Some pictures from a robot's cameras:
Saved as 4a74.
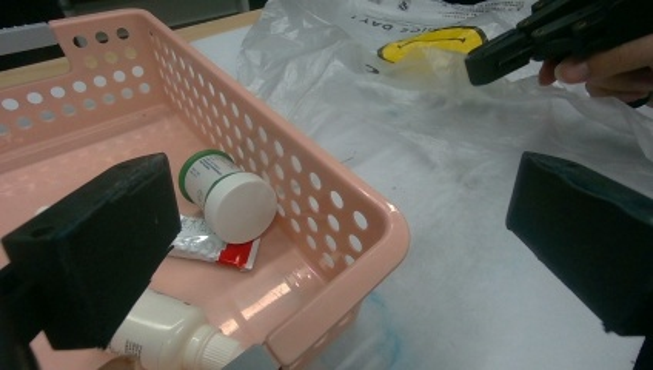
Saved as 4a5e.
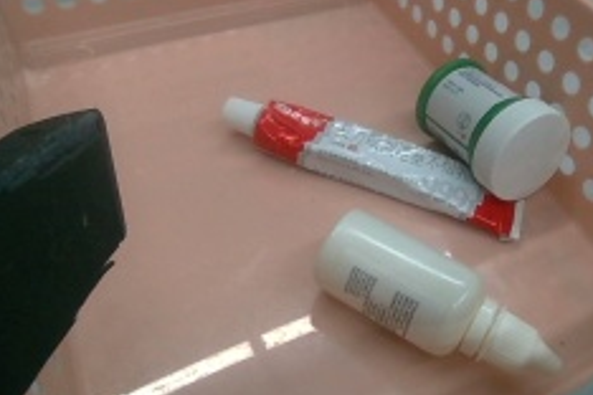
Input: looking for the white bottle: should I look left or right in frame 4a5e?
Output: Right
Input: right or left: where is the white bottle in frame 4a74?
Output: Left
